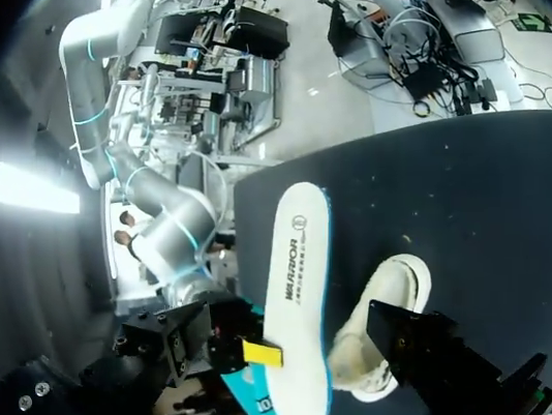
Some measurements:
How far back from the lens is point (196, 250)? (Unit: cm)
37.7
Who's closer to the camera, point (205, 250) or point (340, 101)?
point (205, 250)
How far is point (402, 264) to point (205, 250)? (Unit: cm)
33.7
From the camera's point of view, is point (208, 162) or point (397, 150) farther away?
point (208, 162)
